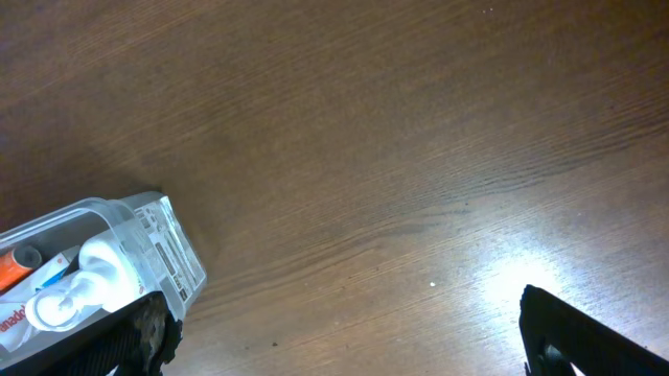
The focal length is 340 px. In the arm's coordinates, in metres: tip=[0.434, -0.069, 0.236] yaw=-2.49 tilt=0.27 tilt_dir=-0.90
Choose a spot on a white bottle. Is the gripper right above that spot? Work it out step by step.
White bottle: pixel (102, 286)
Going straight down, the gripper lands at: (333, 182)
Error right in the image ≈ -0.167 m
Error up in the image ≈ -0.062 m
Image right, in the arm's axes = (cos(yaw), sin(yaw)) = (cos(-2.49), sin(-2.49)) = (-0.795, -0.606)
Image up, in the arm's axes = (-sin(yaw), cos(yaw)) = (0.606, -0.795)
Move = error right × image right + error up × image up = -0.167 × (-0.795, -0.606) + (-0.062) × (0.606, -0.795) = (0.095, 0.150) m
Target = tip + move = (0.434, -0.069) + (0.095, 0.150) = (0.529, 0.081) m
Distance to move = √(0.095² + 0.150²) = 0.178 m
Lined up (within 0.02 m)? 0.178 ≥ 0.02, so no
